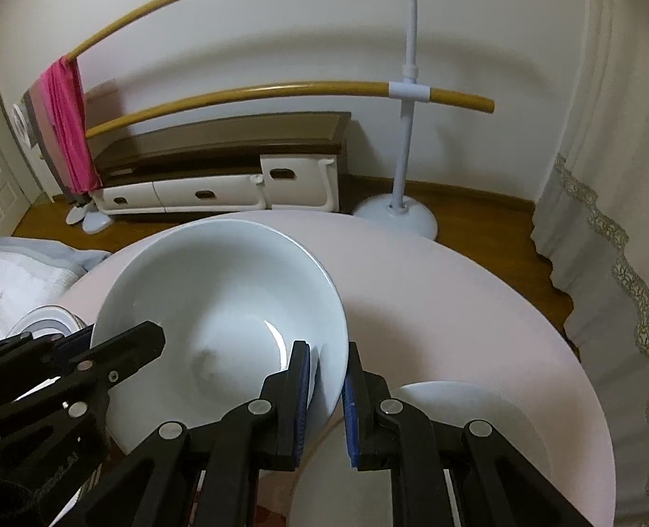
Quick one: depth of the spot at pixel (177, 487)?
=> Roughly 44 mm.
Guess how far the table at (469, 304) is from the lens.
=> Roughly 191 mm.
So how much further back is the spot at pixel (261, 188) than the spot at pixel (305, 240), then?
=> Roughly 909 mm.
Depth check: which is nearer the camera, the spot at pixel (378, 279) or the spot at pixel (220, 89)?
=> The spot at pixel (378, 279).
